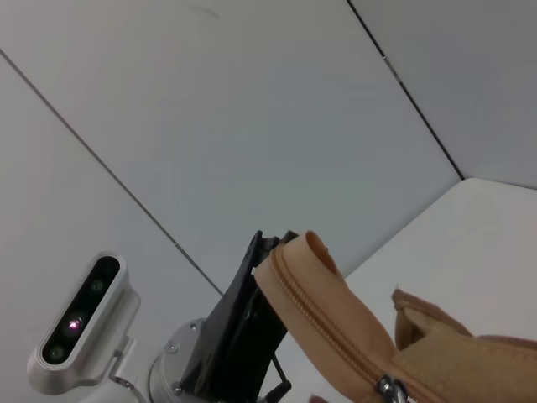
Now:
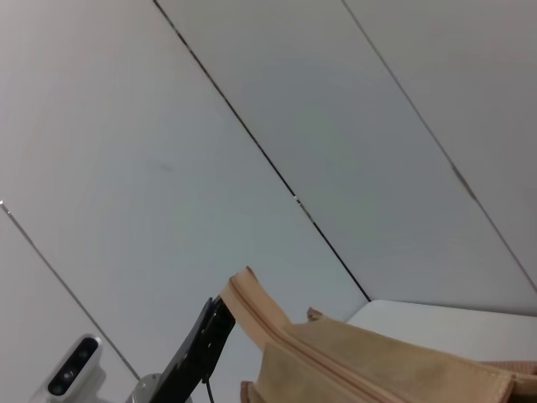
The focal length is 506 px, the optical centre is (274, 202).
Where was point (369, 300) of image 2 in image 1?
[462, 177]
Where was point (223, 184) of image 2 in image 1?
[284, 32]
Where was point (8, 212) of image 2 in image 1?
[25, 76]
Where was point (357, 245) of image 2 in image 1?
[457, 113]
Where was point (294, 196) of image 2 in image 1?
[374, 46]
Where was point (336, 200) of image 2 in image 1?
[435, 53]
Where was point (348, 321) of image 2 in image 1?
[434, 201]
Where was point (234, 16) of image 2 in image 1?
out of view
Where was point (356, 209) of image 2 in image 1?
[464, 67]
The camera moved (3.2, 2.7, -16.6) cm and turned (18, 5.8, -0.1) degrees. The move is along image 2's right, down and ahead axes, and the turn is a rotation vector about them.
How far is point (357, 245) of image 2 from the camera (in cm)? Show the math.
In image 1: (457, 113)
Lens distortion: small
Corrected for the turn = (457, 113) rotated by (-18, -5.8, 0.1) degrees = (400, 274)
Parallax in x = 400 - 357 = 43 px
Pixels from centre = 400 - 274 = 126 px
Depth = (focal length * move right - pixels from centre * move ahead) / parallax = (506 * 3.2 - 126 * (-16.6)) / 43 = (1619.2 - (-2091.6)) / 43 = 3710.8 / 43 = 86.3 cm
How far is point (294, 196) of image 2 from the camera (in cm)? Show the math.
In image 1: (374, 46)
Lens distortion: small
Corrected for the turn = (374, 46) rotated by (-18, -5.8, 0.1) degrees = (318, 211)
Parallax in x = 318 - 294 = 24 px
Pixels from centre = 318 - 274 = 44 px
Depth = (focal length * move right - pixels from centre * move ahead) / parallax = (506 * 3.2 - 44 * (-16.6)) / 24 = (1619.2 - (-730.4)) / 24 = 2349.6 / 24 = 97.9 cm
